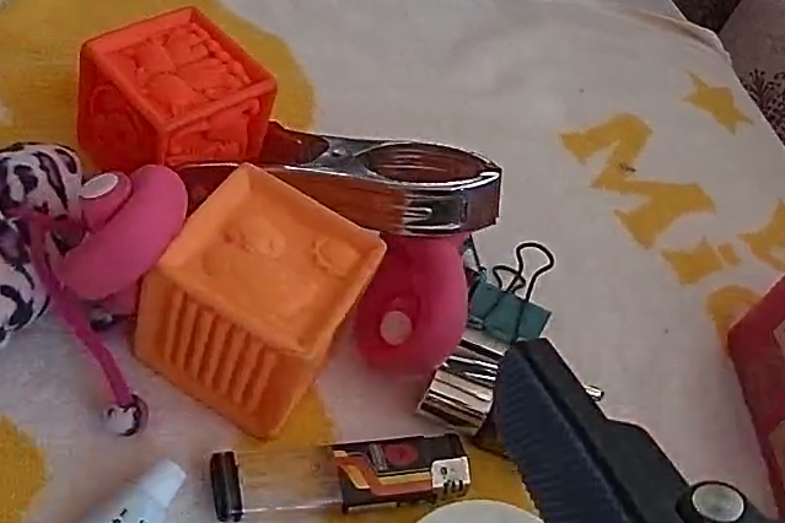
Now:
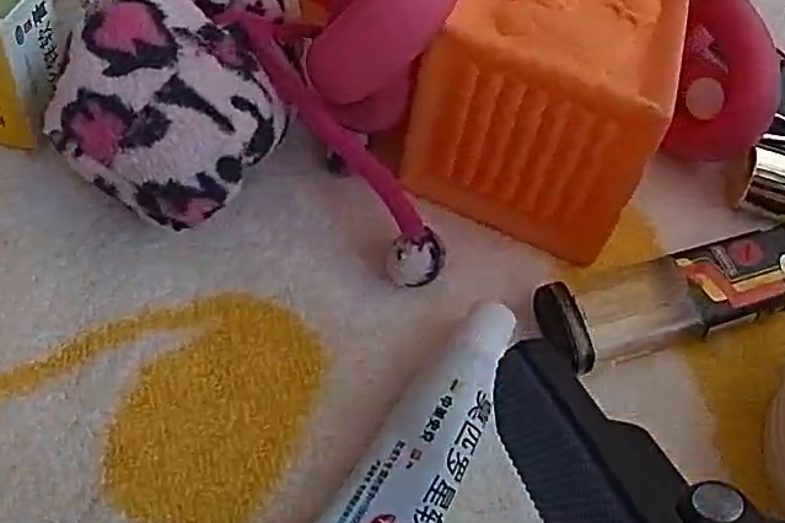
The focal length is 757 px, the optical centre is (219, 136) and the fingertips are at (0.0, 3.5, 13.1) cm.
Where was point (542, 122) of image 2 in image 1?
[224, 342]
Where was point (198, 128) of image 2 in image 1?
out of view
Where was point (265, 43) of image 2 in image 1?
[42, 240]
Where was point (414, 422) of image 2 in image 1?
out of view
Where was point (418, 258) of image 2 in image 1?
[123, 418]
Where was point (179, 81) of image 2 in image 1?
out of view
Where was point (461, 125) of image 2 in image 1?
[171, 329]
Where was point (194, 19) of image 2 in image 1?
out of view
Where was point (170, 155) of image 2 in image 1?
out of view
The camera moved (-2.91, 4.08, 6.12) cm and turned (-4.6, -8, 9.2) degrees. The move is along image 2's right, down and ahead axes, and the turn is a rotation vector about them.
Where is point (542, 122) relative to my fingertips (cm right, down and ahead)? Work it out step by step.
Match in image 1: (224, 342)
Lens distortion: too large to triangulate
Depth by eye ≈ 14.9 cm
Right of the camera ≈ 6.8 cm
Down from the camera ≈ -0.3 cm
Offset = (right, down, depth) − fingertips = (6.8, -0.3, 14.9) − (0.0, 3.5, 13.1) = (6.8, -3.8, 1.8) cm
Is that point where the fingertips would close? no
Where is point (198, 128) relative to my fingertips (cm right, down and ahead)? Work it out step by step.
Match in image 1: out of view, so can't triangulate
Depth by eye ≈ 15.1 cm
Right of the camera = (x − centre x) × depth ÷ focal length = (198 − 219) × 15.1 ÷ 757 = -0.4 cm
Down from the camera = (y − centre y) × depth ÷ focal length = (128 − 136) × 15.1 ÷ 757 = -0.2 cm
Offset = (right, down, depth) − fingertips = (-0.4, -0.2, 15.1) − (0.0, 3.5, 13.1) = (-0.4, -3.7, 2.0) cm
Is that point where the fingertips would close? no
